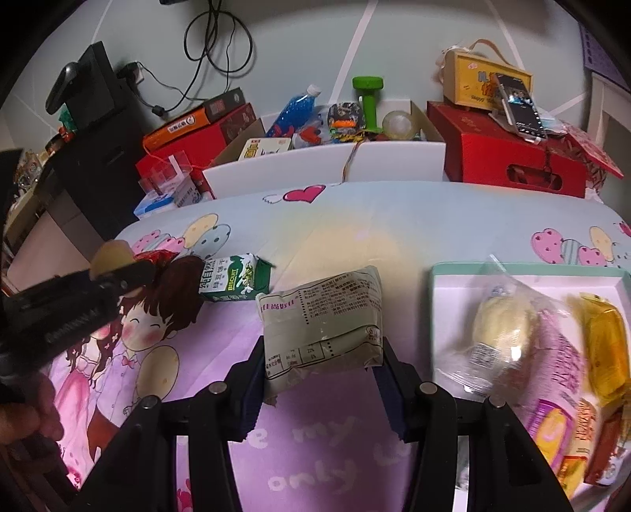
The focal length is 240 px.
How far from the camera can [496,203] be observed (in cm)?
24.5

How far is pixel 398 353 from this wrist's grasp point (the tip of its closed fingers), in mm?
74

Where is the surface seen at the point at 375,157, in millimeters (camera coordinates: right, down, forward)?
(82, -175, 317)

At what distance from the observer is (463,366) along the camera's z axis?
14.0cm

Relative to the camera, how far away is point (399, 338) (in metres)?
0.177

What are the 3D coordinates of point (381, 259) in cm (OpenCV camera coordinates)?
(5.8, -1.7, 22.5)

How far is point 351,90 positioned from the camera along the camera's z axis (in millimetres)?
474

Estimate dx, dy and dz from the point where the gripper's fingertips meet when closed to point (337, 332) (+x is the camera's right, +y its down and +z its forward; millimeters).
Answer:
(6, -14, -30)

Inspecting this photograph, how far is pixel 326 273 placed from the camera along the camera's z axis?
0.228 meters

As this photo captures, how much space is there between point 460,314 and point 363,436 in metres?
0.121

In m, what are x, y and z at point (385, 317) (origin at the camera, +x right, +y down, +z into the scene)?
(0.053, 0.032, 0.190)

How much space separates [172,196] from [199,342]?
1.286ft

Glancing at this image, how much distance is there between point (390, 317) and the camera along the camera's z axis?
7.44 inches

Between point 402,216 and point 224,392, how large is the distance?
248mm

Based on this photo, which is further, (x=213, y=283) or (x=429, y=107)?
(x=429, y=107)

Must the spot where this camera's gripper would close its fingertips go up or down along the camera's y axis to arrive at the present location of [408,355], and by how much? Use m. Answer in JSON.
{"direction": "down", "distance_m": 0.022}

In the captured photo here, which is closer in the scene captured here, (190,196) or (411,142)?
(411,142)

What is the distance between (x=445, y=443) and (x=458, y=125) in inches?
18.02

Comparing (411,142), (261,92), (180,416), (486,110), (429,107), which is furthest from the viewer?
(261,92)

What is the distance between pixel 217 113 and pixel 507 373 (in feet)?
2.134

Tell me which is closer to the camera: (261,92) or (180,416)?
(180,416)

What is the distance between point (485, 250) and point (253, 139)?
483 millimetres

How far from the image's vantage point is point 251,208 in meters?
0.320

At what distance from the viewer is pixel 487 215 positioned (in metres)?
0.236

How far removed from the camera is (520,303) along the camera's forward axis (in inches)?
4.80

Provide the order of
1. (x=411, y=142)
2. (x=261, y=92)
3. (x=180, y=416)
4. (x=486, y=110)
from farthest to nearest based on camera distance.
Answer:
1. (x=261, y=92)
2. (x=486, y=110)
3. (x=411, y=142)
4. (x=180, y=416)

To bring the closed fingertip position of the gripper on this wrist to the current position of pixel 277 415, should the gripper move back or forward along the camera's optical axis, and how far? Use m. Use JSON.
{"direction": "forward", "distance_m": 0.028}
